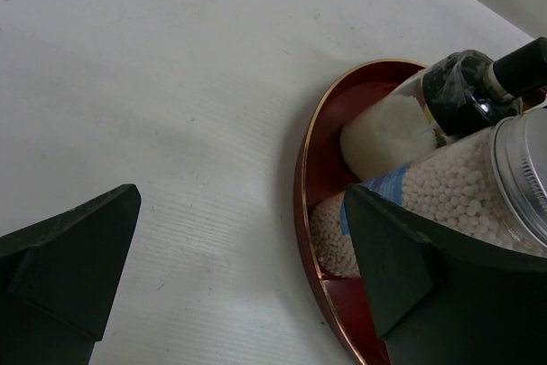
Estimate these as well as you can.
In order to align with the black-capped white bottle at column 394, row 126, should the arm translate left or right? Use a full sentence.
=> To center on the black-capped white bottle at column 394, row 126, the arm must translate right.
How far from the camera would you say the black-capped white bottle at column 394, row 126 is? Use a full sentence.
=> By my estimate, the black-capped white bottle at column 394, row 126 is 24.2 centimetres from the camera.
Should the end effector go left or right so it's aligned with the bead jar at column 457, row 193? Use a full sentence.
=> From the hand's current position, the bead jar at column 457, row 193 is to the right.
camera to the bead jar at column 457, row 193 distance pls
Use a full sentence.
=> The image puts the bead jar at column 457, row 193 at a depth of 14.8 centimetres.
